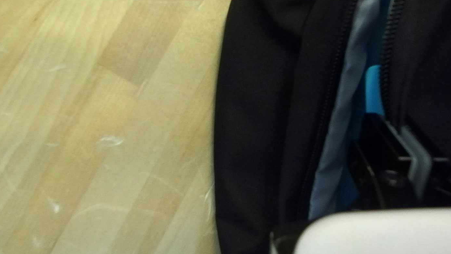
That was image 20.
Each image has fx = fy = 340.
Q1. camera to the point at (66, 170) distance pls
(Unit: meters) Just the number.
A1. 0.188

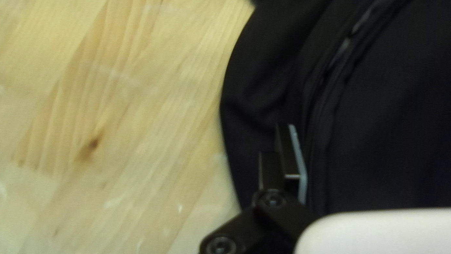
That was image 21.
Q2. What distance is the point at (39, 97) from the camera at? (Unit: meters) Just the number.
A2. 0.198

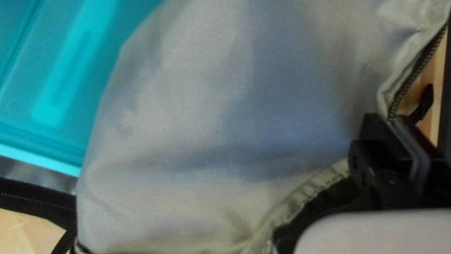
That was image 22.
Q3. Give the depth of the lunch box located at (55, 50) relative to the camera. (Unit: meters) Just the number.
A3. 0.179

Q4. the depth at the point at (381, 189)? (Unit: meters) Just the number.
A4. 0.106

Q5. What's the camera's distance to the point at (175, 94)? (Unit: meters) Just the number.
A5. 0.157

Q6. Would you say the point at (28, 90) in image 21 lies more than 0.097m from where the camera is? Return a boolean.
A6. True

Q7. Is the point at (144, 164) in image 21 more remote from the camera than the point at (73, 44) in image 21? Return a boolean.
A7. True

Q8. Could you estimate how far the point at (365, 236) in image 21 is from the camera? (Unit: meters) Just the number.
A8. 0.072

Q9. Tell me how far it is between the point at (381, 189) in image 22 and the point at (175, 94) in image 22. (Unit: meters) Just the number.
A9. 0.095

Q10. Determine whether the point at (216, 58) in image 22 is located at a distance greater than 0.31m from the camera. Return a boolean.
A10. False

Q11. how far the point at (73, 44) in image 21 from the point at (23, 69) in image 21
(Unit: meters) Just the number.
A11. 0.028

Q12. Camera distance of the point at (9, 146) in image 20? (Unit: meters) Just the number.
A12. 0.174

